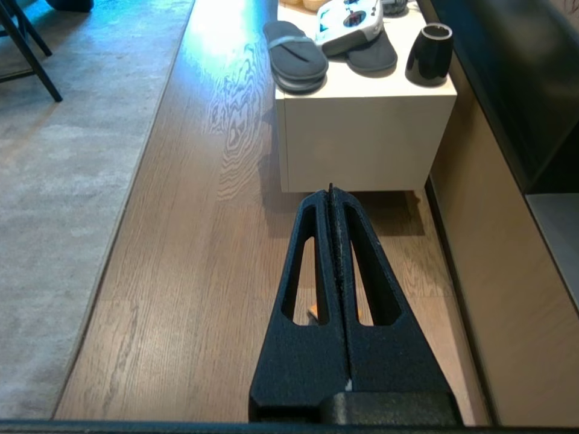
How far from pixel column 230, row 170 is pixel column 159, row 380 (cm)? Answer: 65.4
How far from pixel column 470, row 416 is pixel column 155, row 147 (cm)? Answer: 119.0
How far from pixel column 91, row 44 is pixel column 296, row 82 (cm)? Answer: 140.3
In this photo, does pixel column 296, row 82 lie less than 200 centimetres from the point the shot was taken from? Answer yes or no. Answer: Yes
What's the z-distance of pixel column 159, row 380 from the camera (cm)? Answer: 85.8
Need to know how much deeper pixel column 230, row 170 is than pixel column 470, row 416. (Unit: cm) Answer: 43.5
How much distance separates the camera from pixel column 155, row 147 (cm)? Answer: 131.9
Camera distance of pixel column 91, row 44 (cm)? Answer: 174.6
